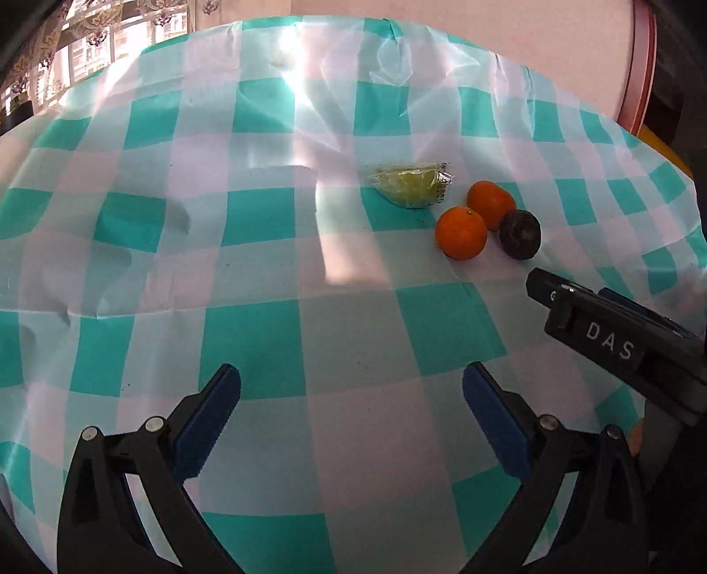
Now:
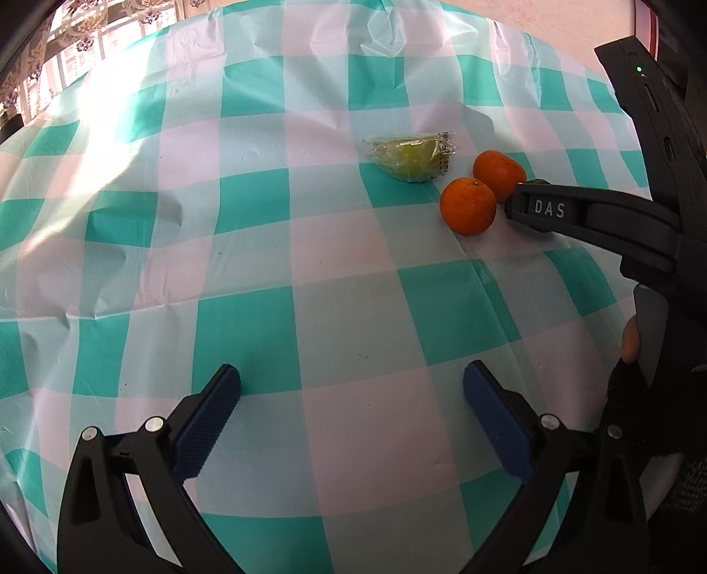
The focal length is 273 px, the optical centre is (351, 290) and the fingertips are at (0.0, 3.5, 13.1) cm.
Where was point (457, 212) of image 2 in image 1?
[451, 239]
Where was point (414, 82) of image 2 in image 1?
[416, 111]
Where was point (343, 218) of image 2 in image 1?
[345, 239]
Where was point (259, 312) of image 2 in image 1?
[265, 322]
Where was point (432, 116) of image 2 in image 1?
[431, 145]
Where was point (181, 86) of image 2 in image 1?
[196, 96]
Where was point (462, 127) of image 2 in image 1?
[459, 156]
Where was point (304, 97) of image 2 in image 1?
[313, 120]
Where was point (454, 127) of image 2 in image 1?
[452, 157]
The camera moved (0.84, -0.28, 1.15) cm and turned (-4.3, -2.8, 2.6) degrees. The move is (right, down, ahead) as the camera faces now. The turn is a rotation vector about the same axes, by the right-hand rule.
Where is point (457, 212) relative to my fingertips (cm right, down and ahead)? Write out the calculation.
In image 1: (451, 239)
Lens distortion: small
Without the rotation = (451, 239) rotated by (4.3, 2.8, -2.6) degrees = (465, 211)
Parallax in x = 465 - 457 = 8 px, too small to triangulate
Depth ≈ 15.0 cm
Right of the camera ≈ 6.3 cm
Down from the camera ≈ -4.7 cm
From the fingertips = (right, down, depth) - fingertips = (6.3, -4.7, 15.0) - (0.0, 3.5, 13.1) = (6.3, -8.2, 1.9) cm
Between the fingers? no
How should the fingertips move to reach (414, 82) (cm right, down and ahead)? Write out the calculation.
In image 1: (416, 111)
Lens distortion: too large to triangulate
Depth ≈ 18.9 cm
Right of the camera ≈ 5.6 cm
Down from the camera ≈ -18.9 cm
From the fingertips = (right, down, depth) - fingertips = (5.6, -18.9, 18.9) - (0.0, 3.5, 13.1) = (5.6, -22.4, 5.8) cm
Between the fingers? no
